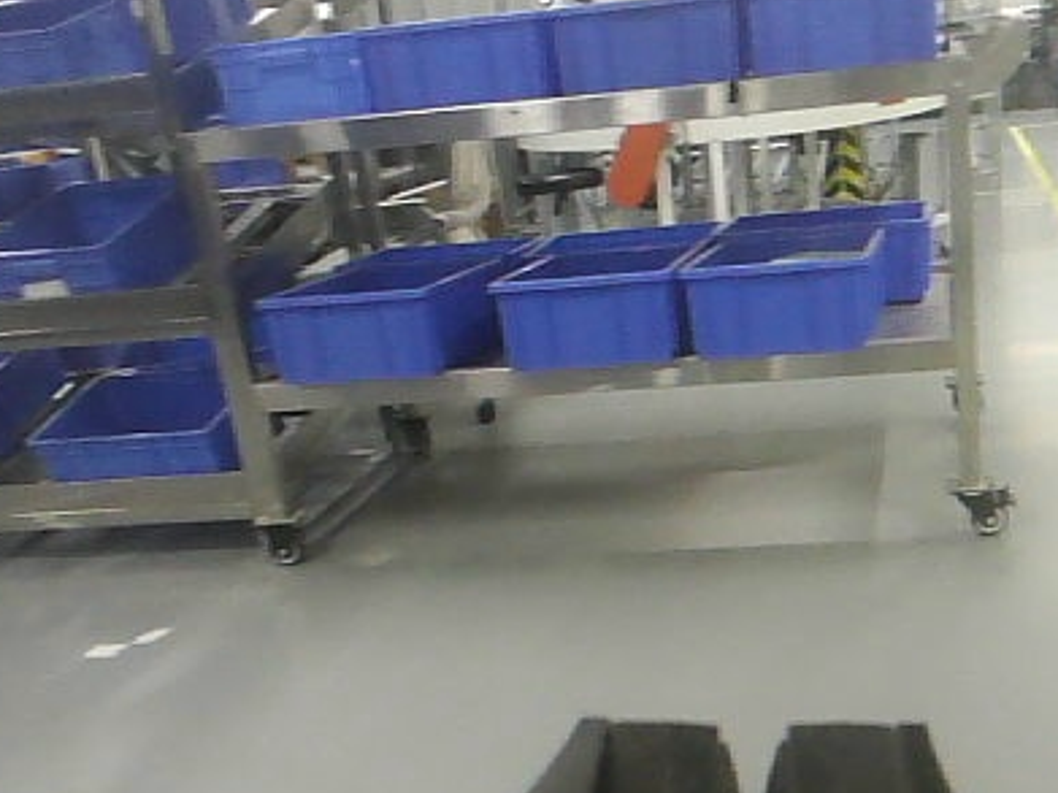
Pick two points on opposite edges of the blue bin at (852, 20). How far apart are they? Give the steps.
Actual size: about 31.3 cm
Opposite edges: (745, 31), (936, 13)
Apparent size = sqrt((936 - 745)^2 + (31 - 13)^2) = 192 px
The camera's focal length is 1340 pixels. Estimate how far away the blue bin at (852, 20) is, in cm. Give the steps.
Depth = focal length * actual size / apparent size = 1340 * 31.3 / 192 = 218.4 cm
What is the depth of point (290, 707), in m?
2.237
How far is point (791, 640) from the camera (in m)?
2.275
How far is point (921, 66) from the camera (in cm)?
215.3
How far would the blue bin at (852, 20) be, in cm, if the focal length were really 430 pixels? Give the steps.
Depth = focal length * actual size / apparent size = 430 * 31.3 / 192 = 70.1 cm
